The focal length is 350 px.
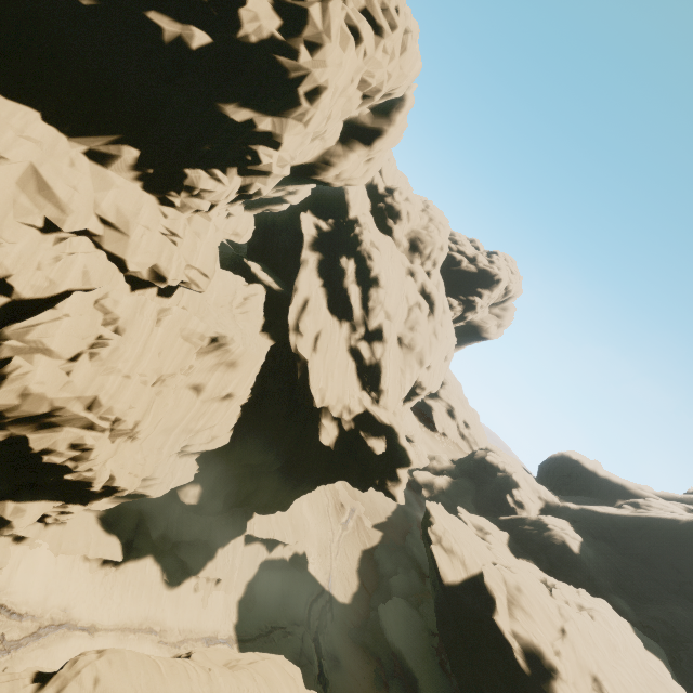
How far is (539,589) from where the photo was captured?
130 feet

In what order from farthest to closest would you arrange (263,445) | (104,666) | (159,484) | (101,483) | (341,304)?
1. (341,304)
2. (263,445)
3. (159,484)
4. (101,483)
5. (104,666)

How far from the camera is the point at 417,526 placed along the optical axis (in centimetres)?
6266

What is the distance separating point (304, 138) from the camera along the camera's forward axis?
18.7m

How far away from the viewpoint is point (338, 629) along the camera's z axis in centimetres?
4144

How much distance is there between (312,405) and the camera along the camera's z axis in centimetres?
3134

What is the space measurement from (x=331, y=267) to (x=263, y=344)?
45.4ft

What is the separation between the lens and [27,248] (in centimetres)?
1289

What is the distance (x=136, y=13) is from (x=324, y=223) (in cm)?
2720

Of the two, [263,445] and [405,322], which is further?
[405,322]

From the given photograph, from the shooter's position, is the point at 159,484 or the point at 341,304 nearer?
the point at 159,484

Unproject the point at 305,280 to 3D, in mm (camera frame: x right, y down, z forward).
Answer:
(-4014, -6475, 34250)

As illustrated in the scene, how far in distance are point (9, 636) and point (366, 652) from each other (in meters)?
35.7

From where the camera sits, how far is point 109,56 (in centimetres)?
1395

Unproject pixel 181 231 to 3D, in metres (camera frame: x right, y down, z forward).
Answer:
(-8.25, -5.76, 17.31)

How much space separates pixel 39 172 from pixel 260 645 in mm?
40492

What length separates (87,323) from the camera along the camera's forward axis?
13.8 metres

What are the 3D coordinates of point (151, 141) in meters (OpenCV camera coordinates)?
(-8.96, -9.41, 15.89)

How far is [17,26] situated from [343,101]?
1354 cm

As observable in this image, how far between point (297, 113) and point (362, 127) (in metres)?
9.30

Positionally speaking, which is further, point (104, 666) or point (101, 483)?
point (101, 483)

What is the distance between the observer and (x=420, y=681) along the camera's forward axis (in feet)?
118

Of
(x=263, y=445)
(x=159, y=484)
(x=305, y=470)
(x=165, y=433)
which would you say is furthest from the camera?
(x=305, y=470)
